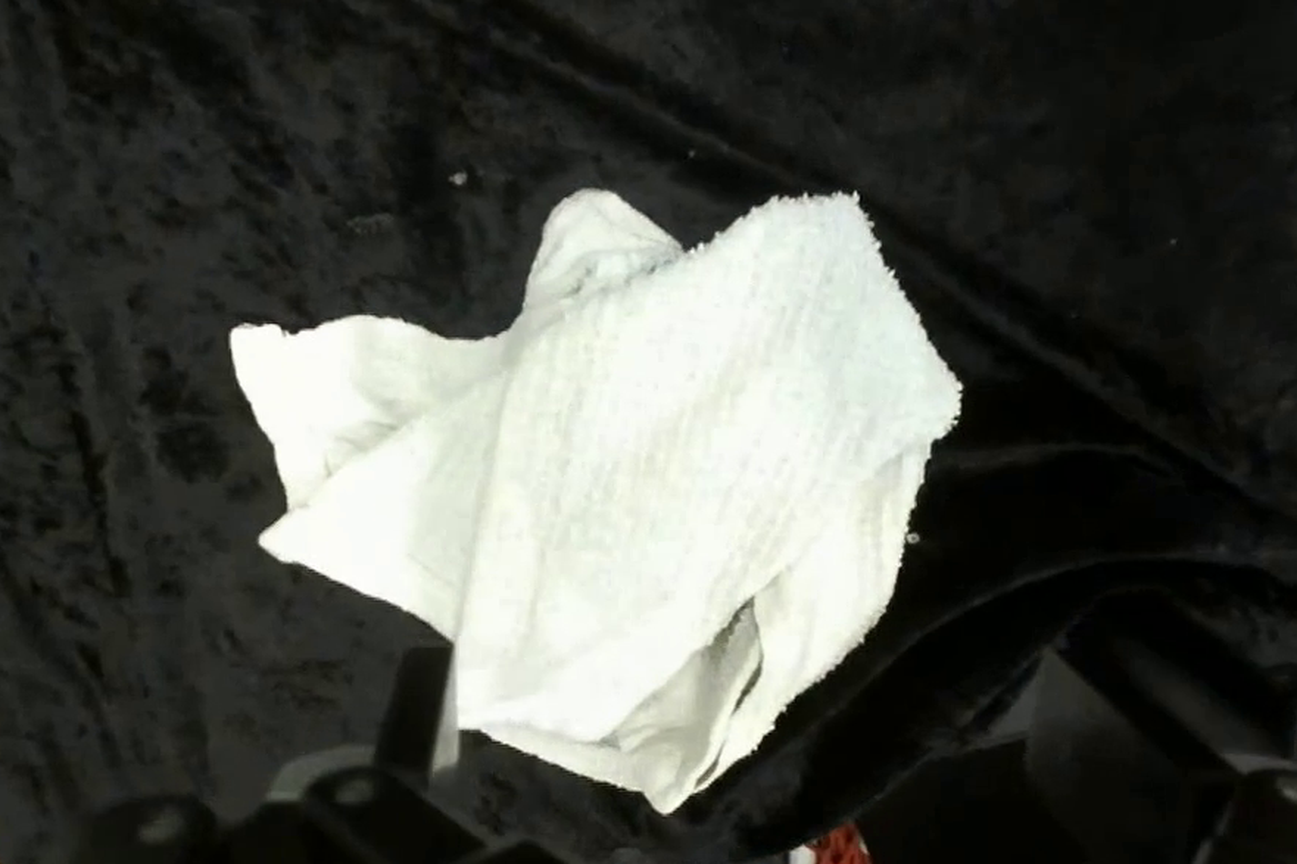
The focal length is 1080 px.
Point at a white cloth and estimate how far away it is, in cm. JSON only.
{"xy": [608, 483], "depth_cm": 28.0}
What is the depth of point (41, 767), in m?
0.37
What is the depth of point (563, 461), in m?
0.28
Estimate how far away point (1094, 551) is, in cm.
30.2
